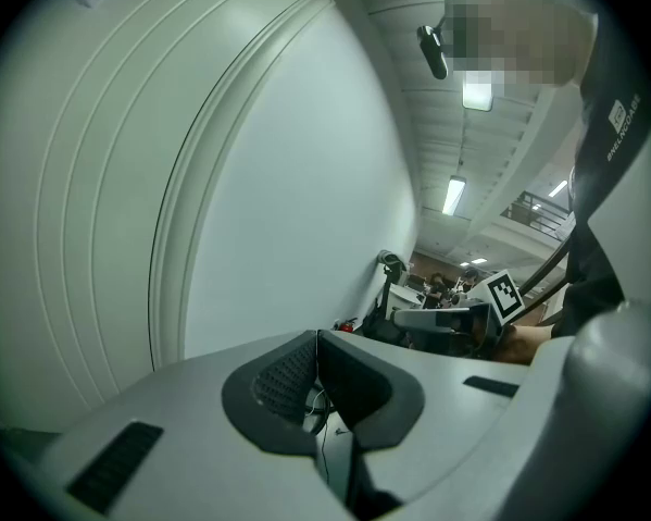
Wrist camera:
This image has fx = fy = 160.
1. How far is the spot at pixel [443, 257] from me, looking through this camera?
Close to 5552 millimetres.
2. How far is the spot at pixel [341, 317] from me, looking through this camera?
Close to 1662 millimetres.
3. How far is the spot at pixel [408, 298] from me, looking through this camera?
Close to 2264 millimetres.
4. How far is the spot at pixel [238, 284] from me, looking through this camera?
Close to 606 millimetres.
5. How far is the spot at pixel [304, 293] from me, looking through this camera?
Close to 990 millimetres.
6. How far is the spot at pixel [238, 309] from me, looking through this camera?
Close to 646 millimetres.
